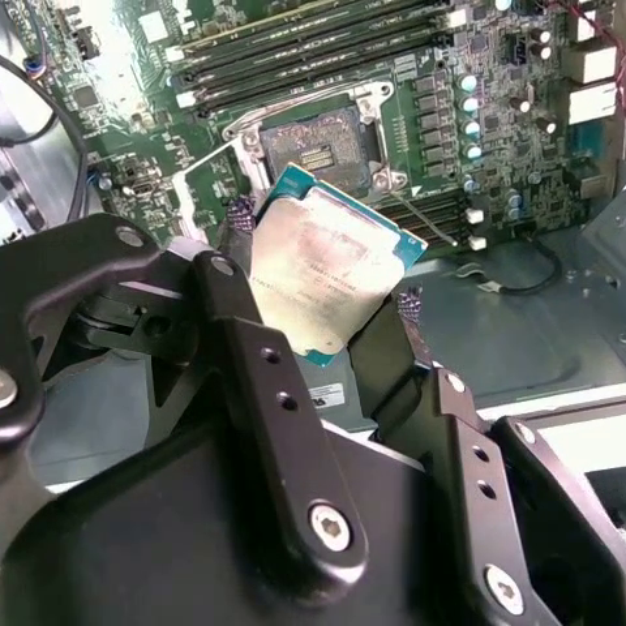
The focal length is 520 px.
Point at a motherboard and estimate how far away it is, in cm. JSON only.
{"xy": [425, 107], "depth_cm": 29.5}
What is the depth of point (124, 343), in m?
0.103
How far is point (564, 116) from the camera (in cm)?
28.1
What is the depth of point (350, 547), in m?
0.061
